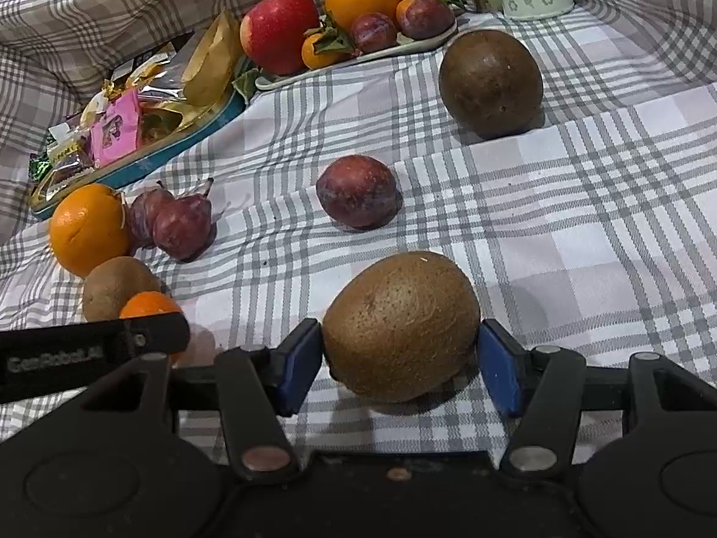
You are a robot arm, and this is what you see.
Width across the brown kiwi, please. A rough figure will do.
It measures about 0.05 m.
